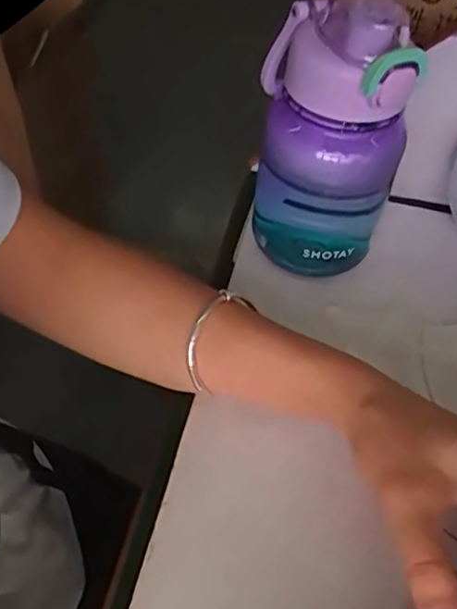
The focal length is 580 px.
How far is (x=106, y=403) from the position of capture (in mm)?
578

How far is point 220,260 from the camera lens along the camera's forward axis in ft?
1.434

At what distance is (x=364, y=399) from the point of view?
26.6 cm

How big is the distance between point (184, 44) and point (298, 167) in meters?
0.349

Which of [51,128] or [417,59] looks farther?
[51,128]

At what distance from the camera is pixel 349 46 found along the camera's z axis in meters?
0.309

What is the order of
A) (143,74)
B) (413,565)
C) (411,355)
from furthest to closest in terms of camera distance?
1. (143,74)
2. (411,355)
3. (413,565)

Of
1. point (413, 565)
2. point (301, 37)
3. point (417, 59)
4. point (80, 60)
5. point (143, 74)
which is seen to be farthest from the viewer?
point (80, 60)

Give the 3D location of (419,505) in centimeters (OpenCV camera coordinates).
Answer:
(7.5, 7.9, 22.5)

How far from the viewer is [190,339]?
1.025ft

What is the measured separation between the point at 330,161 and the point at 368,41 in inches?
2.97

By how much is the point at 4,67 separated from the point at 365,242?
85.0 cm

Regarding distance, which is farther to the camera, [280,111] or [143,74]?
[143,74]

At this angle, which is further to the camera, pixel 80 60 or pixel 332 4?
pixel 80 60

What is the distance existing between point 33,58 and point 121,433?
27.67 inches

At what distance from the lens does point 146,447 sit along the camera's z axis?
56.5cm

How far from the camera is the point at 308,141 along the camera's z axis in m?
0.349

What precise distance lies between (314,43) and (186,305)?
160 mm

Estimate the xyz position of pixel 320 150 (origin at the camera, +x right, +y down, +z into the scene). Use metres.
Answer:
(0.056, -0.093, 0.356)

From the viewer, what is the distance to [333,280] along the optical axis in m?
0.402

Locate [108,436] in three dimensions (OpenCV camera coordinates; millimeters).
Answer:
(-119, 132, 579)

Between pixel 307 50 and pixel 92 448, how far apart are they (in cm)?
42.4

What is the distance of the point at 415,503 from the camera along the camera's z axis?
0.226m
